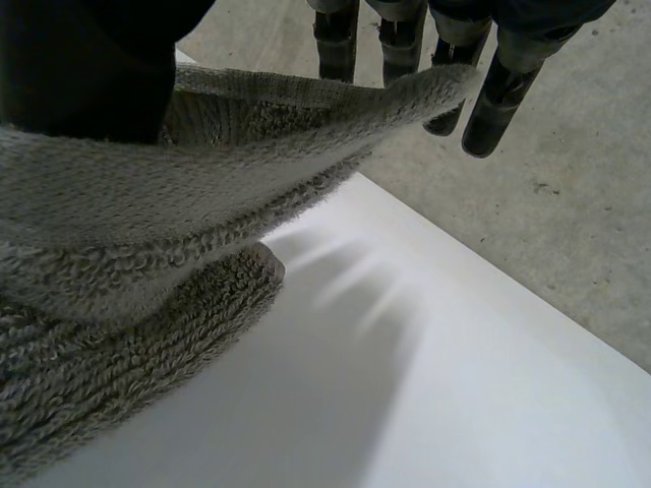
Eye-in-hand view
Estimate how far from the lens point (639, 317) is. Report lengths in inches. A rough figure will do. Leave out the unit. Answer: 17
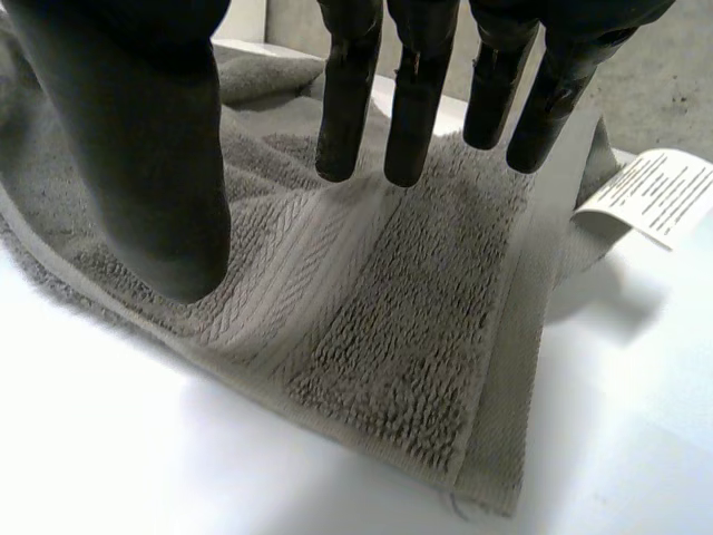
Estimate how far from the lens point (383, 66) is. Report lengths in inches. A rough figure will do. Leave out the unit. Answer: 31
